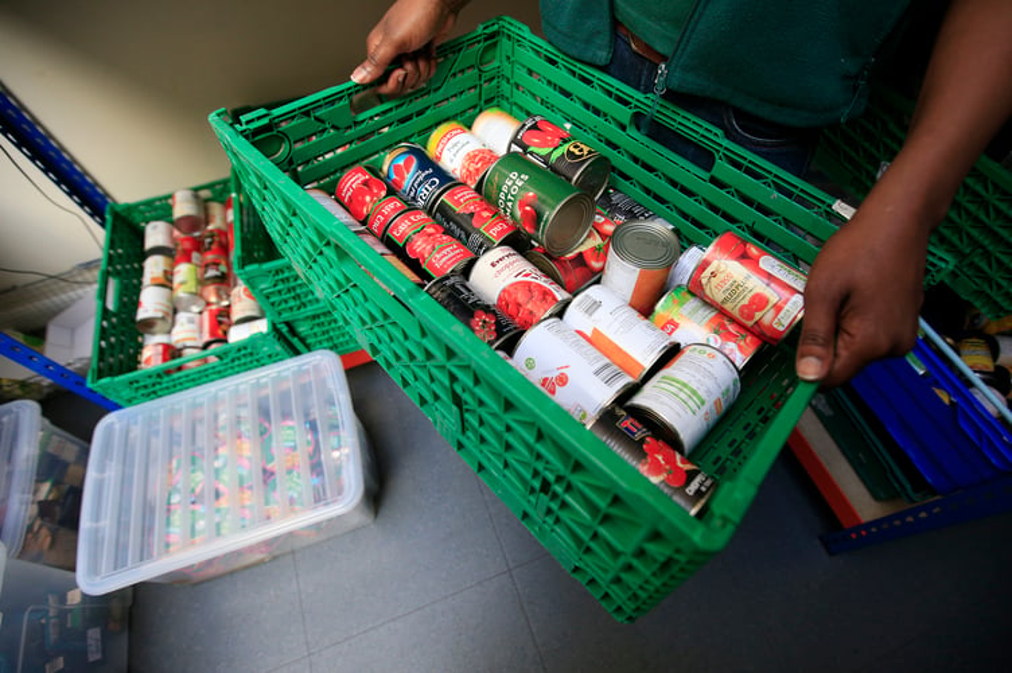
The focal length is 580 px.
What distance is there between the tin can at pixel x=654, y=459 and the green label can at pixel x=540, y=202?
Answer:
About 26.3 cm.
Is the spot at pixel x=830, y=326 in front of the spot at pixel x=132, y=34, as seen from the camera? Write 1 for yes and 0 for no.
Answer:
1
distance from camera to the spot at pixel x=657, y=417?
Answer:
About 46.9 cm.
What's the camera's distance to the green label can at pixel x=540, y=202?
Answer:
About 55.7 cm.
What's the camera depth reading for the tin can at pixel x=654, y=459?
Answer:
About 44.4 cm.
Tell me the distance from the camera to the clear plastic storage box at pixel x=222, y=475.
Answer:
About 69.5 cm.
